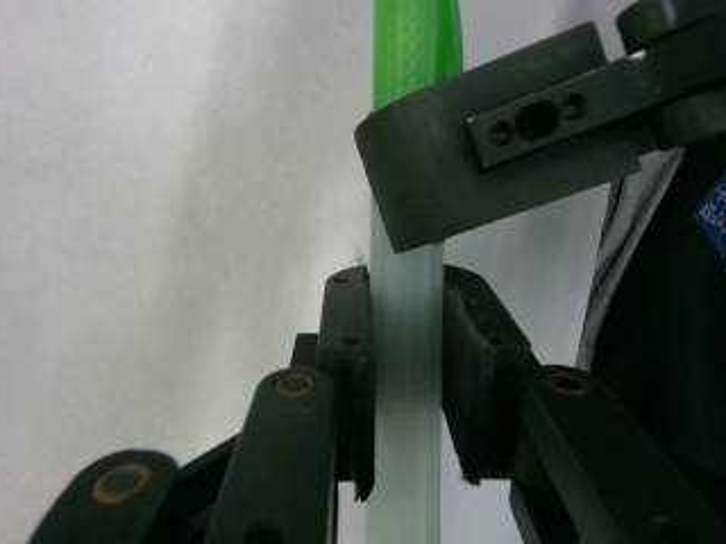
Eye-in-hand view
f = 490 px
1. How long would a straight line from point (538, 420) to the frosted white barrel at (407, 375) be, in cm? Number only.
2.8
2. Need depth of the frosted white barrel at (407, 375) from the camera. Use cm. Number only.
8.9
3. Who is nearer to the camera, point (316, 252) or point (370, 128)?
point (370, 128)
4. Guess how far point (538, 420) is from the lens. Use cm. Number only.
6.5
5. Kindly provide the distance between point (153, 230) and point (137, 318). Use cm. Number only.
2.8
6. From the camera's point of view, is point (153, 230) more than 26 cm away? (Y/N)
N.
